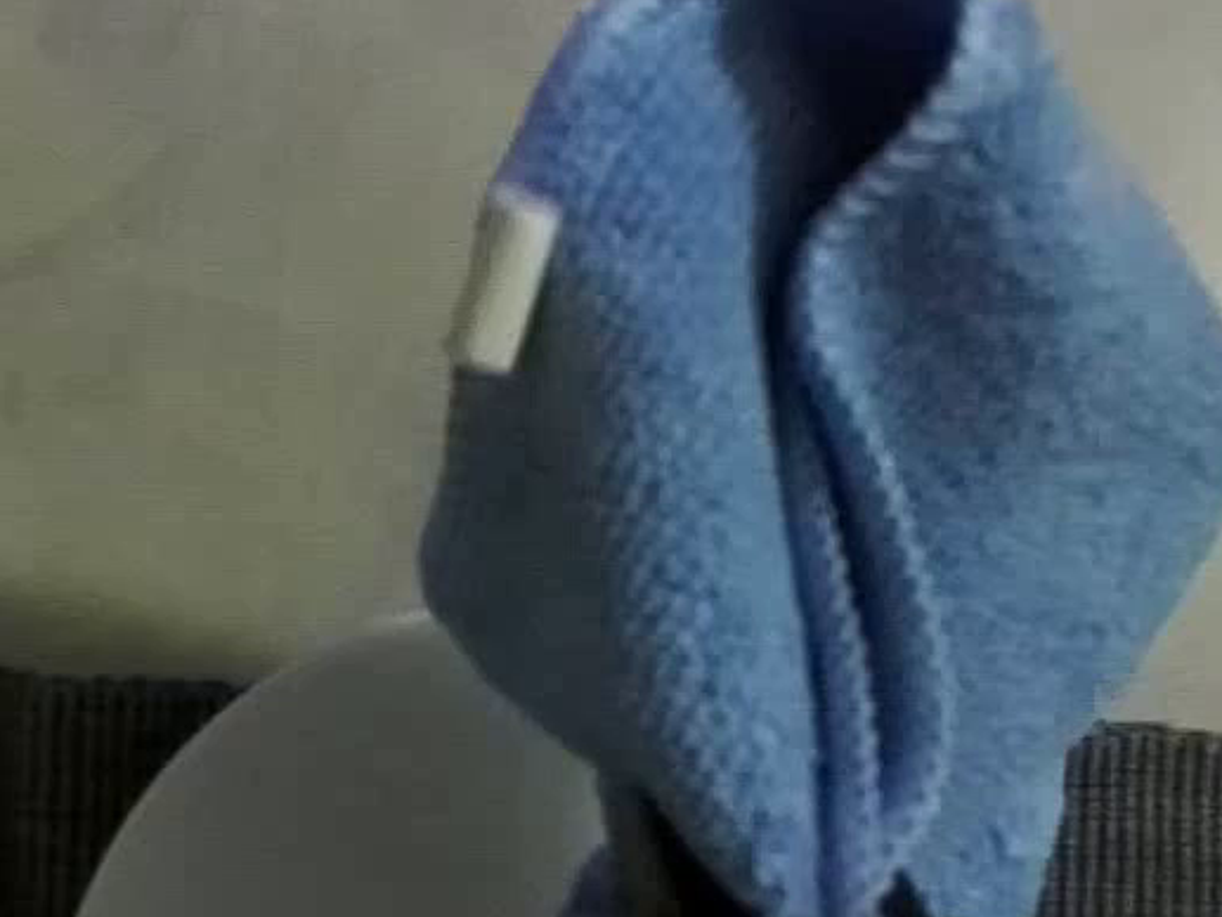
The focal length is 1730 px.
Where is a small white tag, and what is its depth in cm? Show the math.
Location: (502, 280)
Opposite edges: (475, 376), (527, 194)
Size in the image = sqrt((527 - 475)**2 + (376 - 194)**2) = 189 px
True size ~ 1.5 cm
Depth = focal length * true size / size in the image = 1730 * 1.5 / 189 = 13.7 cm
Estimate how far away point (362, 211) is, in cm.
26.8
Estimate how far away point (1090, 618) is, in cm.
15.4
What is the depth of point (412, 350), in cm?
26.6
